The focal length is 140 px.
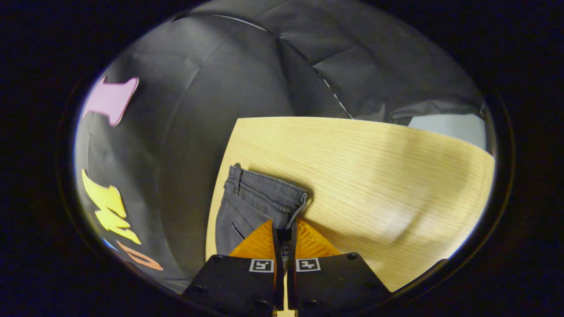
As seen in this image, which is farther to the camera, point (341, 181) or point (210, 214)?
point (210, 214)

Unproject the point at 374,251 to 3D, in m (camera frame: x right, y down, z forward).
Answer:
(0.069, 0.076, 0.070)

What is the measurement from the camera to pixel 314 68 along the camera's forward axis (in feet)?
1.595

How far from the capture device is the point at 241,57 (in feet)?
1.044

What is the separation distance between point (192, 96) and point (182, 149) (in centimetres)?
18.6

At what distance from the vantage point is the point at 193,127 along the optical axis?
35.5cm

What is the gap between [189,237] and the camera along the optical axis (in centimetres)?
40.5

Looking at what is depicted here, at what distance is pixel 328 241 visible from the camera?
4.07 inches

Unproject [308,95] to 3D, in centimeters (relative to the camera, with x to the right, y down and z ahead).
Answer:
(11.2, -32.7, 55.2)

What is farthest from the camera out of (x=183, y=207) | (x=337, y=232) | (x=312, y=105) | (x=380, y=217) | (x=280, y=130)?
(x=312, y=105)

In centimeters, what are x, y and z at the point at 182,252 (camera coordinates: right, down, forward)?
(-44.4, 45.2, 38.0)

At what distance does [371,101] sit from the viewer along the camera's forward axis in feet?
1.891

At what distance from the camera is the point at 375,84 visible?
47.3cm

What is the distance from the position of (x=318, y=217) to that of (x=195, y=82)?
1.582 feet

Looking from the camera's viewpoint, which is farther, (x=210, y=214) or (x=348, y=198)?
(x=210, y=214)

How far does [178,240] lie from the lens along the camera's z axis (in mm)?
368

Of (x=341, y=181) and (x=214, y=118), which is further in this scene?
(x=214, y=118)

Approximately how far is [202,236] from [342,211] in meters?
0.598

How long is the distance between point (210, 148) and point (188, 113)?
14.6 cm

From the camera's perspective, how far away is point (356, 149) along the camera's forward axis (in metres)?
0.106

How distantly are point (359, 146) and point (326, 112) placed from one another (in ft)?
2.139

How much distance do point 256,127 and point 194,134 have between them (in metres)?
0.228

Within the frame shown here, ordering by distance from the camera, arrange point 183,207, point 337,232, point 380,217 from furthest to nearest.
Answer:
point 183,207 → point 337,232 → point 380,217
